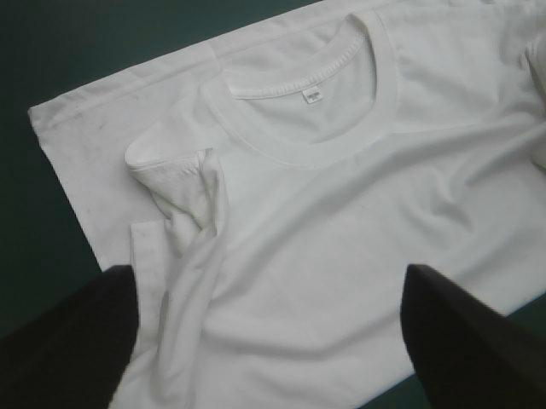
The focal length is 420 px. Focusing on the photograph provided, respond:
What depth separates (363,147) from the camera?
38.6cm

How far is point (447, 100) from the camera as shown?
40.6cm

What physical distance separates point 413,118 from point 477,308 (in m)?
0.332

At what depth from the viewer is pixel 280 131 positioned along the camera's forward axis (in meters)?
0.381

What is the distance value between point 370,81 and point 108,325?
0.354m

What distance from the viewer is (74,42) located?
37.7cm

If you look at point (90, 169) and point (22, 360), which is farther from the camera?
point (90, 169)

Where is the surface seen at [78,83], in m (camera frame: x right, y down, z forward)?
(-0.166, -0.087, 0.370)

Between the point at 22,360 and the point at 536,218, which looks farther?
the point at 536,218

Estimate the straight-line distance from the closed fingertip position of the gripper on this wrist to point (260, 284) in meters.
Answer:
0.236

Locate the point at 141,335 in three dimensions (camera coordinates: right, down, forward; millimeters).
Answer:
(-101, 119, 333)

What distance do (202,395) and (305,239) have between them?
147 millimetres

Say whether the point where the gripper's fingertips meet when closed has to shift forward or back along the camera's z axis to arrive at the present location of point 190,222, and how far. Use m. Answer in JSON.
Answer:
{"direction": "forward", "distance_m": 0.225}

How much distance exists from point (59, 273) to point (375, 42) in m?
0.349

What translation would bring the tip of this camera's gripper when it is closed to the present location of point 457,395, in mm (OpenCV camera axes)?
(38, 14, -30)

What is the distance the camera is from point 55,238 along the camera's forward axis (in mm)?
345

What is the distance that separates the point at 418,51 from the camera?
1.351ft

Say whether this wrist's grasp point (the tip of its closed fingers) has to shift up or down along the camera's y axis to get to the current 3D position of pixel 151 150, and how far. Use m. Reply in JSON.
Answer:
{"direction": "up", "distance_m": 0.060}

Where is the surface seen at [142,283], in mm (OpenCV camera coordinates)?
(-102, 80, 340)

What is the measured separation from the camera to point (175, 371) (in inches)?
11.98

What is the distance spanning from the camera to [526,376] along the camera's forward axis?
0.221 feet

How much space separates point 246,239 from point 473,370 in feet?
0.910

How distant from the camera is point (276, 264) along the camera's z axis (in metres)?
0.355

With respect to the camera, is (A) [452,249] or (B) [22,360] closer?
(B) [22,360]

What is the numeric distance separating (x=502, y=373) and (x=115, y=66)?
377 mm
